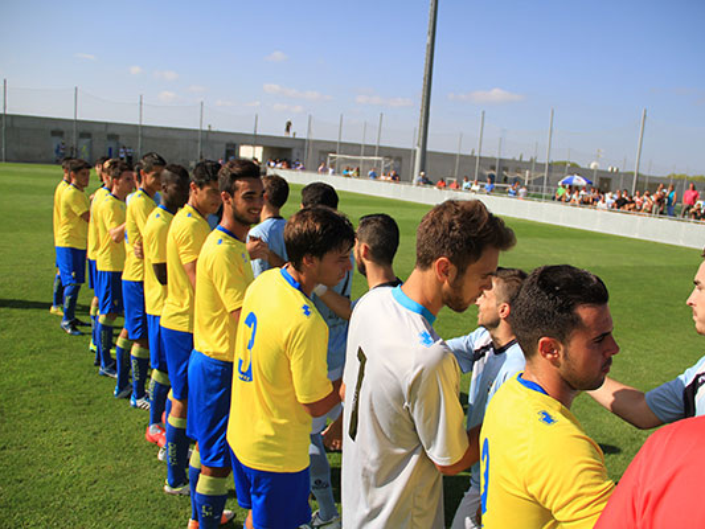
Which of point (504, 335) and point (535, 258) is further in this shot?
point (535, 258)

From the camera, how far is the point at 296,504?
2.59m

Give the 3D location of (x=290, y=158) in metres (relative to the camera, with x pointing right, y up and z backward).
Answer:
(-6.53, 11.21, -58.24)

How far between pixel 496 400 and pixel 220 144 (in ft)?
178

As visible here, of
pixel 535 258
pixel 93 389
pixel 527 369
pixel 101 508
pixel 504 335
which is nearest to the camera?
pixel 527 369

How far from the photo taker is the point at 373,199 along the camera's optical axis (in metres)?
31.9

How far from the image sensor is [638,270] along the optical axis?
14.0 metres

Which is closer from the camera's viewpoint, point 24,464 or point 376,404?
point 376,404

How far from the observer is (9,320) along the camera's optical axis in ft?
24.1

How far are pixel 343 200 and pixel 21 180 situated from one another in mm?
16049

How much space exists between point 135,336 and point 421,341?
416cm

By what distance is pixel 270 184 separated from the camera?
4.71 metres

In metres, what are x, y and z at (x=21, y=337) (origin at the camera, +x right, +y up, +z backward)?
(-3.98, -0.88, -6.74)

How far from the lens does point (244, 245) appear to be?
3517 mm

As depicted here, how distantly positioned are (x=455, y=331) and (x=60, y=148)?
162 ft

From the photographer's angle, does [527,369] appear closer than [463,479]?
Yes

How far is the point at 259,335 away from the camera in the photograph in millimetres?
2490

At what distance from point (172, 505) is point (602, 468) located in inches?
123

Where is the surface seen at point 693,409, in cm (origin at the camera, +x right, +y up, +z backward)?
(141, -60, -225)

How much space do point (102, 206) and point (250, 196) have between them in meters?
3.69

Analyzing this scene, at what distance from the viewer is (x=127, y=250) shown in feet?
18.5

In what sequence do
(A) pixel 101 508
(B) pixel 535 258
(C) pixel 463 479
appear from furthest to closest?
(B) pixel 535 258, (C) pixel 463 479, (A) pixel 101 508

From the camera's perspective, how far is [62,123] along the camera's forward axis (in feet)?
157
